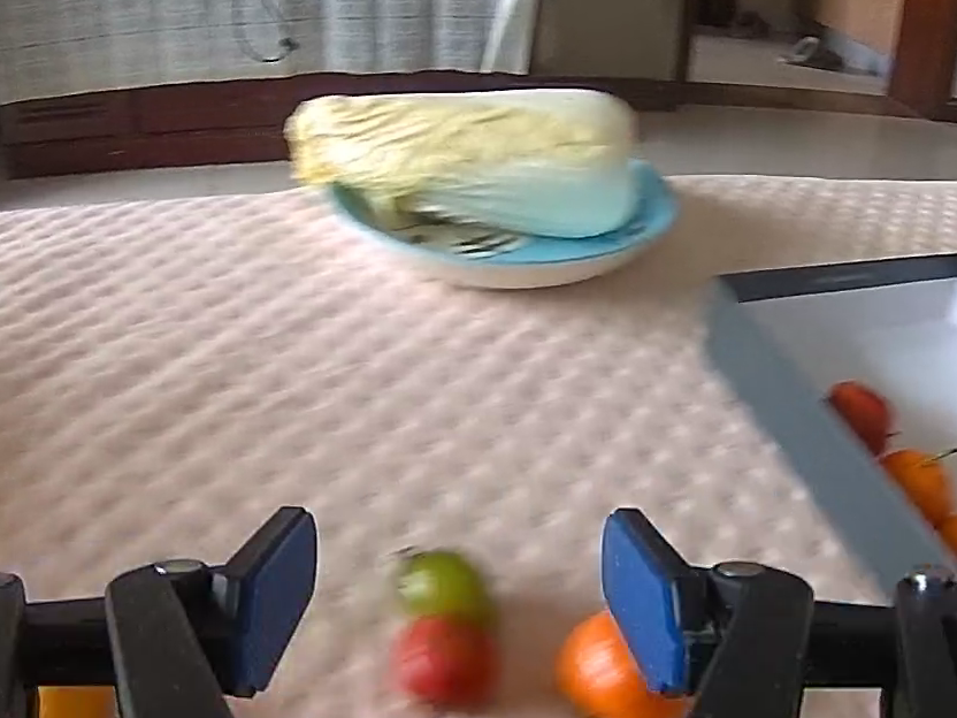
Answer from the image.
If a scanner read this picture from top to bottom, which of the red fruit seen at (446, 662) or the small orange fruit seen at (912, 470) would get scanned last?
the red fruit
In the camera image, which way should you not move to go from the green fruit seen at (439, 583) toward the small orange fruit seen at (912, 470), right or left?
left
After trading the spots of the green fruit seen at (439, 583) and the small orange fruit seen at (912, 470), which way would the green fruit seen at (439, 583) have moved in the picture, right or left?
right
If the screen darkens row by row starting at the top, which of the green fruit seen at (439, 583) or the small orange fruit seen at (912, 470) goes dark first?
the small orange fruit
